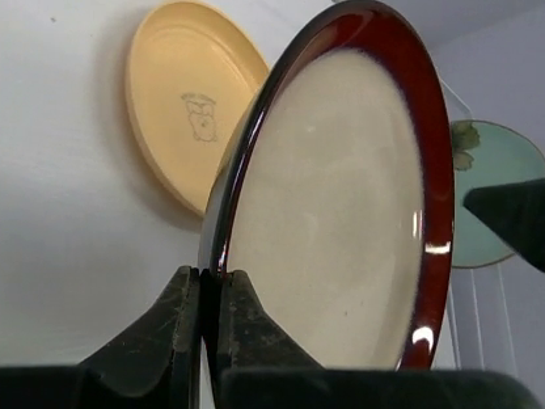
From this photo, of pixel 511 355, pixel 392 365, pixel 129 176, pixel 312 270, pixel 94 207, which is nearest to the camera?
pixel 312 270

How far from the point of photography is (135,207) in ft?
1.212

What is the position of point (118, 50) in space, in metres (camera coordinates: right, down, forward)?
(-0.118, -0.118, 0.388)

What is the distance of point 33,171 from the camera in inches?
12.16

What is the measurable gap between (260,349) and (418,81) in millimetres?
184

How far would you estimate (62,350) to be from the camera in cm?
30.0

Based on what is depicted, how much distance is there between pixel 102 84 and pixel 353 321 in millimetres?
256

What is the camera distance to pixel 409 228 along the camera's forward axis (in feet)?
0.876

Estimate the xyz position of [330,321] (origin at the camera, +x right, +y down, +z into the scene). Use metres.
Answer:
(0.023, 0.047, 0.207)

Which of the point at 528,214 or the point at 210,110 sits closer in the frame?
the point at 528,214

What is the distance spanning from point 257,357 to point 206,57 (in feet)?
1.382

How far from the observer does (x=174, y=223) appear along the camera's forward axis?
1.306 ft

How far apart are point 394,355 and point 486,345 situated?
68.5 centimetres

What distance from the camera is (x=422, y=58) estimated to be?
0.742 ft

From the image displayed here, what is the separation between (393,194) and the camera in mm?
247

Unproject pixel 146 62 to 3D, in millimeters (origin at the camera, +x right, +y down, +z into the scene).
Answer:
(-101, -113, 403)

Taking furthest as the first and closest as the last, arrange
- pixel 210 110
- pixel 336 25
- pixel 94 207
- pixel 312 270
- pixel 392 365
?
pixel 210 110, pixel 94 207, pixel 392 365, pixel 312 270, pixel 336 25

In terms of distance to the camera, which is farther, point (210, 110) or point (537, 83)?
point (537, 83)

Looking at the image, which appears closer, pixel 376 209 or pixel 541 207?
pixel 376 209

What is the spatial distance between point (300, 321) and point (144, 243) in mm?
209

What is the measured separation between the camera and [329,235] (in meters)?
0.200

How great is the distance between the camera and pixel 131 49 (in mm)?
371

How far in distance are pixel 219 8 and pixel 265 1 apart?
93mm
